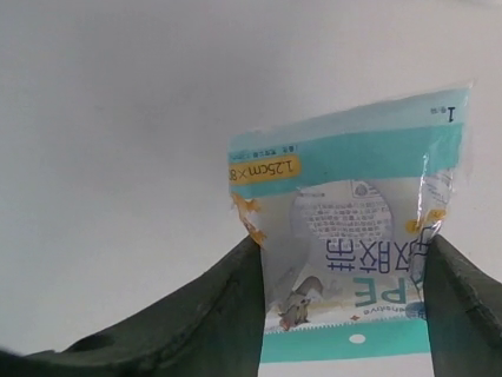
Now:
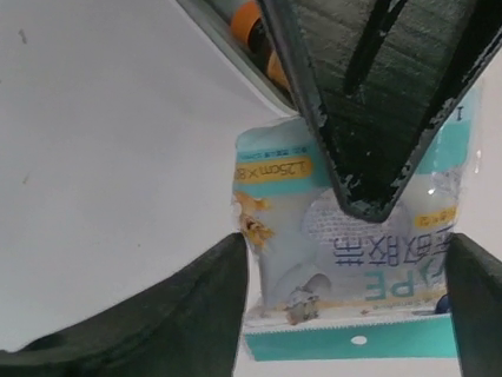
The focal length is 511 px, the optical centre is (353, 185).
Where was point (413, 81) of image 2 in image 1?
moved
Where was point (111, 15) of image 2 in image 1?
out of view
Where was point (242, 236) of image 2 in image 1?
on the gripper
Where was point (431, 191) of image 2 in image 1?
moved
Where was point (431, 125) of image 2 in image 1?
moved
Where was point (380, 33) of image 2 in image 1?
moved
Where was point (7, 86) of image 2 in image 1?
out of view
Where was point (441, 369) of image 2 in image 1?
out of view
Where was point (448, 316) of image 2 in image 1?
moved
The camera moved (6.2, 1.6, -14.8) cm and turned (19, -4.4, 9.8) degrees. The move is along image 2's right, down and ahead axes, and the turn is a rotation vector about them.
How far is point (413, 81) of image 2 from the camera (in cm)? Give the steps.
In image 1: it moved, so can't triangulate
Depth ≈ 11.3 cm
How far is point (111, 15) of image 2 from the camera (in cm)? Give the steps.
In image 1: out of view, so can't triangulate
Depth ≈ 39.7 cm
